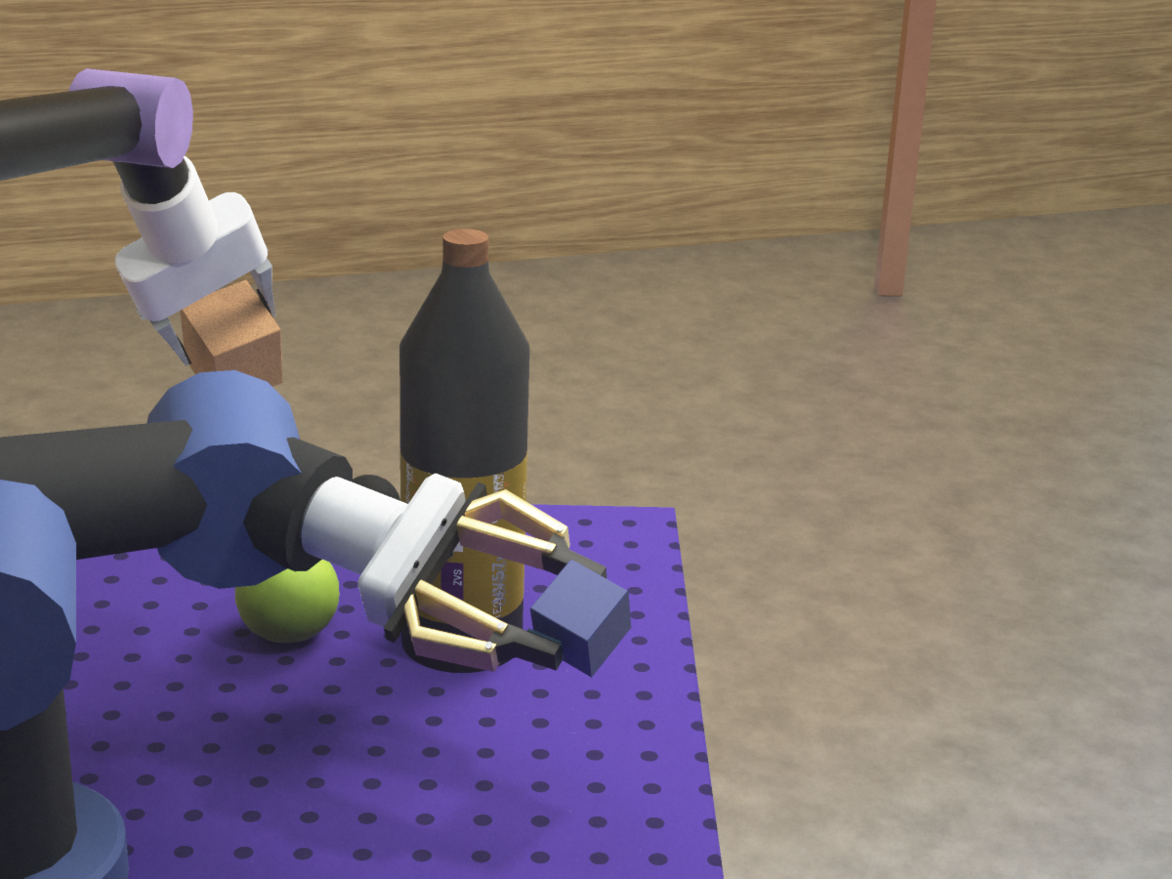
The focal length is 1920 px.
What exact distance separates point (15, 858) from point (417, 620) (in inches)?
10.33

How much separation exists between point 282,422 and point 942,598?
1.924m

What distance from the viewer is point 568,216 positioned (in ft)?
13.924

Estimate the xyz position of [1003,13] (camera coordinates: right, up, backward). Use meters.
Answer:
(0.952, 0.972, -4.387)

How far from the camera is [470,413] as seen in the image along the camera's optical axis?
50.20 inches

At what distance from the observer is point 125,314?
3886 millimetres

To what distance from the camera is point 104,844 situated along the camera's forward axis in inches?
44.14

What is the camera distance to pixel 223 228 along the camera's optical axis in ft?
5.042

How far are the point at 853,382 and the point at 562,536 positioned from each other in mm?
2601

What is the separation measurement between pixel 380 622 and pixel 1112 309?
322.2 centimetres

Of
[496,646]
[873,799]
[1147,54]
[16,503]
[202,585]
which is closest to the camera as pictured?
[16,503]

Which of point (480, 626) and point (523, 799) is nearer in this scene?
point (480, 626)

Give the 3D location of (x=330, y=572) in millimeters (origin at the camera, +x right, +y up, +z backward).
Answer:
(-183, -95, -1378)

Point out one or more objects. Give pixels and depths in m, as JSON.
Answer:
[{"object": "bottle", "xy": [466, 421], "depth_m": 1.277}, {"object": "cube", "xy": [583, 615], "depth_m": 1.124}]

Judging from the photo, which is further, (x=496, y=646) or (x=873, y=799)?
(x=873, y=799)

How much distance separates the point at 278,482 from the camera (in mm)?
1176

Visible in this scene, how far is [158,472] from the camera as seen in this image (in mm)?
1148

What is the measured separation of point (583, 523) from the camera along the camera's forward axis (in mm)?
1571
